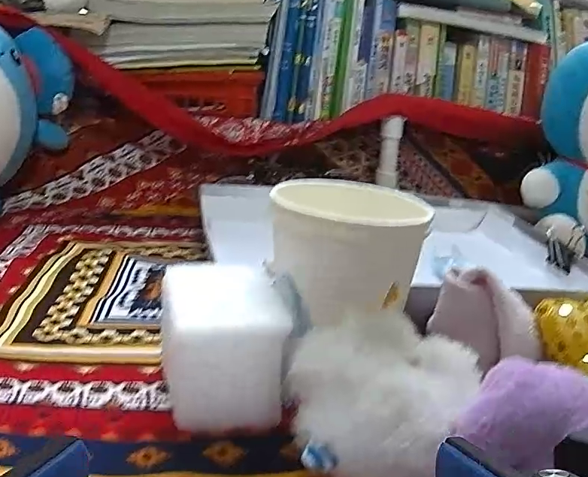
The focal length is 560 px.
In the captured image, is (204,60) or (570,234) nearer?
(570,234)

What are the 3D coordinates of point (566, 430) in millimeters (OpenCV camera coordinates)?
(99, 66, 176)

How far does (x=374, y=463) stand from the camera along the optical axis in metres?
0.193

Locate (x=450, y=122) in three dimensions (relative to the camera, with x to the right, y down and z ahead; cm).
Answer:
(17.6, -13.3, 60.7)

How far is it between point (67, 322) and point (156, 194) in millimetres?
277

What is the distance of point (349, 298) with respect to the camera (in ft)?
0.781

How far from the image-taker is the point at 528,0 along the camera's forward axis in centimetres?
63.9

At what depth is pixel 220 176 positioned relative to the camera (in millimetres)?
594

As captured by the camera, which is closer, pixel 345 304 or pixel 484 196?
pixel 345 304

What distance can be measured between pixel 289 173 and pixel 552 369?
440 millimetres

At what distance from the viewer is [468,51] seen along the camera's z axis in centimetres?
66.3

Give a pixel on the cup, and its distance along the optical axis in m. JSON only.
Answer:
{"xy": [348, 252], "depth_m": 0.231}

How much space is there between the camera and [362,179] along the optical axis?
642 mm

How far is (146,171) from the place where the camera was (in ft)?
1.906

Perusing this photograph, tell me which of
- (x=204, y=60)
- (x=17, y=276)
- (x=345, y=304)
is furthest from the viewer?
(x=204, y=60)

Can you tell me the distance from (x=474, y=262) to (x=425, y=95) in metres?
0.269

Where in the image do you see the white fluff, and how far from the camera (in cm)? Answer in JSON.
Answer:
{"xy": [374, 380], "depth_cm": 20.6}

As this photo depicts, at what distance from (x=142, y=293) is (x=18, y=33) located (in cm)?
33.4

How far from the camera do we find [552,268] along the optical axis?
1.490 ft
